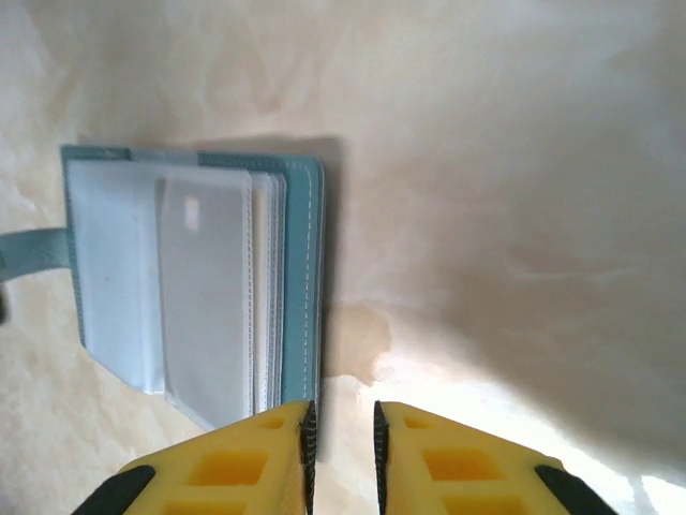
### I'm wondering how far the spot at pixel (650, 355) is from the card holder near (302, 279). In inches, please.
~3.3 inches

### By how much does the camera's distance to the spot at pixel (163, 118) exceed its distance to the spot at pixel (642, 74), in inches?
~3.3 inches

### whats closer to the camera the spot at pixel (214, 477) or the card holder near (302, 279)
the spot at pixel (214, 477)

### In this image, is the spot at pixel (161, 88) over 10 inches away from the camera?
no

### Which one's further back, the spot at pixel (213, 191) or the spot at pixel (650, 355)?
the spot at pixel (213, 191)

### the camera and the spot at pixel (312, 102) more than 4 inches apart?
yes

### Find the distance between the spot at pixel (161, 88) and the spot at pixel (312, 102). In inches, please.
~3.0 inches

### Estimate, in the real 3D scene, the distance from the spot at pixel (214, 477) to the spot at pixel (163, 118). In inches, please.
~5.5 inches

